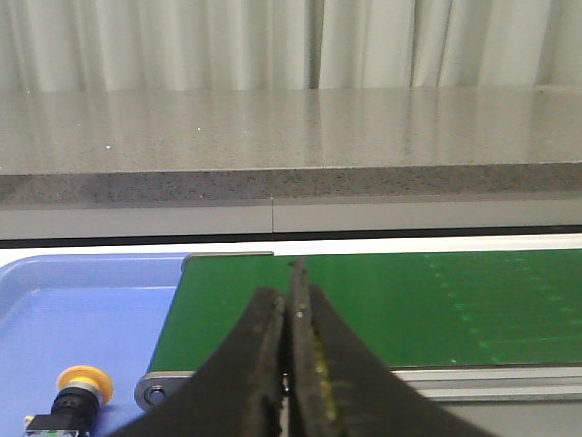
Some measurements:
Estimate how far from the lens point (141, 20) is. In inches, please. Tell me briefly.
In camera coordinates, point (141, 20) has a depth of 42 inches.
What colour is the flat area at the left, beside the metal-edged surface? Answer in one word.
Blue
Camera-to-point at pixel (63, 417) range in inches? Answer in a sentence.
In this image, the depth of the point at pixel (63, 417) is roughly 13 inches.
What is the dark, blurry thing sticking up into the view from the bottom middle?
Part of the gripper
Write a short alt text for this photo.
Gripper facing a green conveyor belt and stone counter
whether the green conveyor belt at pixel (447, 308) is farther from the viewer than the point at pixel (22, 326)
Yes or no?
No.
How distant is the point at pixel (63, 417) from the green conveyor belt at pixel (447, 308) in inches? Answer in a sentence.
The real-world distance between the green conveyor belt at pixel (447, 308) and the point at pixel (63, 417) is approximately 10 inches.
